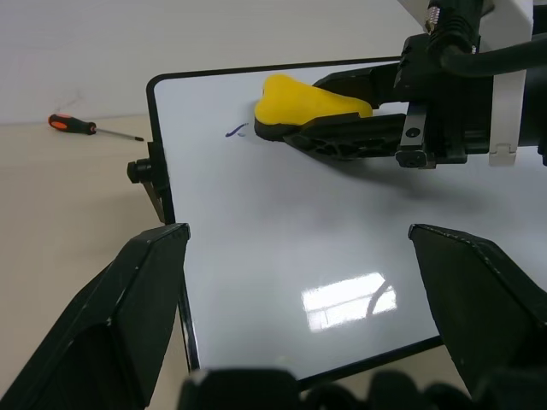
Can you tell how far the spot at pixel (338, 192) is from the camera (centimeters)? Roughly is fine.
20 cm
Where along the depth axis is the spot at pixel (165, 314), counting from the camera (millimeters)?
81 mm
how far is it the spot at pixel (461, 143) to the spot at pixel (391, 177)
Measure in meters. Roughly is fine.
0.05 m
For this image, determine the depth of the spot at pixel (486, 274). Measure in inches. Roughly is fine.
3 in
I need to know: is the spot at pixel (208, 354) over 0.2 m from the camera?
no
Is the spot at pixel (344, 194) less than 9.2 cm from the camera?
no
